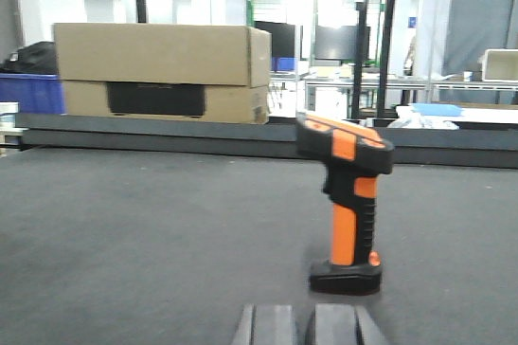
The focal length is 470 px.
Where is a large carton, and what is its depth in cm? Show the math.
Pixel: (156, 71)
Endpoints: (58, 67), (269, 75)
Size in pixels = sqrt((269 - 58)^2 + (75 - 67)^2) = 211 px
Physical size: about 52.0 cm
Distance = focal length * physical size / size in pixels = 470 * 52.0 / 211 = 115.8 cm
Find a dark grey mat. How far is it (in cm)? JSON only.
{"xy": [142, 284], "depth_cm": 51.3}
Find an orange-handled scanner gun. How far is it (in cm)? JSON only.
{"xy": [348, 213], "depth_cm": 47.4}
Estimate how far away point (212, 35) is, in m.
1.092
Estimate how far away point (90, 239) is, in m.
0.633
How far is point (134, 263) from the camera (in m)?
0.565
